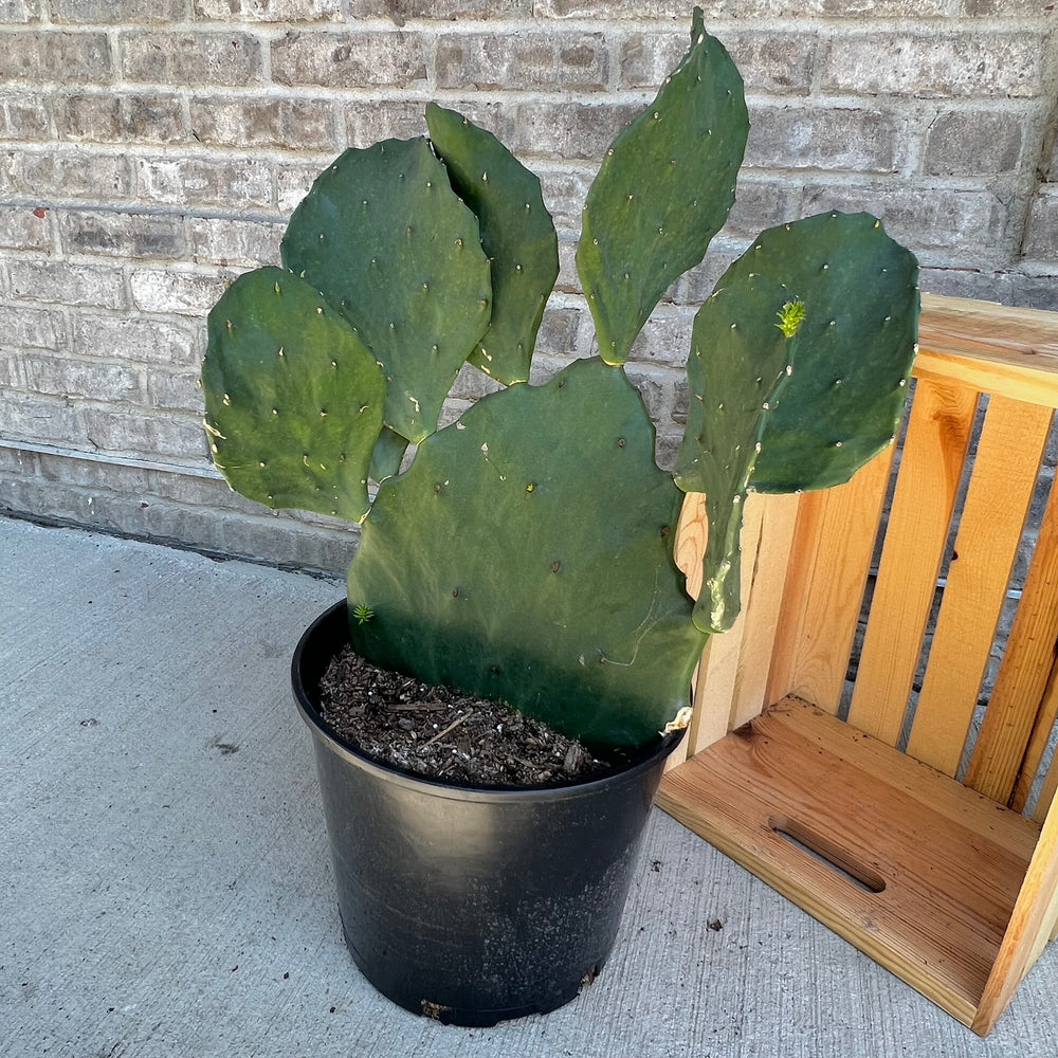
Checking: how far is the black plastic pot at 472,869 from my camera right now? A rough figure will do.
42 in
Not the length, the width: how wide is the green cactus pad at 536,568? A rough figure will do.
10 in
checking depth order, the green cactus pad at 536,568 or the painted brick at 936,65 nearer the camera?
the green cactus pad
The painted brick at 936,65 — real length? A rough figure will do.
8 in
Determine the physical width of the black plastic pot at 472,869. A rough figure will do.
11 in
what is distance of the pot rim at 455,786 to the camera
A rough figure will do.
41 in
